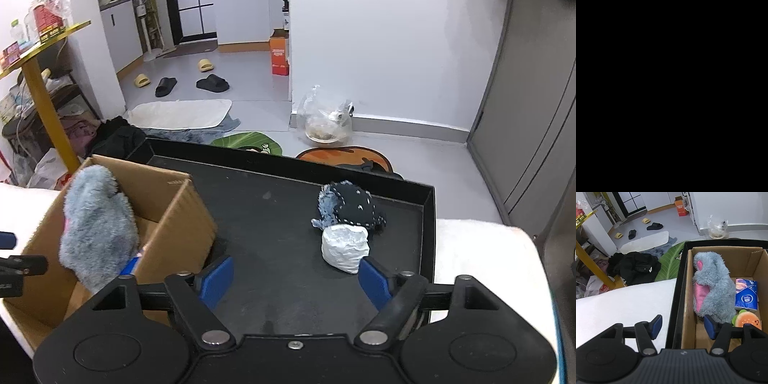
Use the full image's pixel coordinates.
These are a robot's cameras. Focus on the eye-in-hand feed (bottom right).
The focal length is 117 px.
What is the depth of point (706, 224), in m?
0.946
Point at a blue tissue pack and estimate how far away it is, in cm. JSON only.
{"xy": [746, 294], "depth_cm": 21.2}
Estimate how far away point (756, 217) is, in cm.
92.5
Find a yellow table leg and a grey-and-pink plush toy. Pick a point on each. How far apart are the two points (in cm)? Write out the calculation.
Yellow table leg: at (589, 259), depth ≈ 66.2 cm
Grey-and-pink plush toy: at (714, 286), depth ≈ 17.4 cm
Offset across the image ≈ 80.4 cm
Depth offset = 66.2 - 17.4 = 48.8 cm
Distance = √(offset across the image² + depth offset²) = √(80.4² + 48.8²) = 94.1 cm
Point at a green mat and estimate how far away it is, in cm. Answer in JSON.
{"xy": [669, 262], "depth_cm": 100.6}
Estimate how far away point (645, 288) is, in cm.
32.1
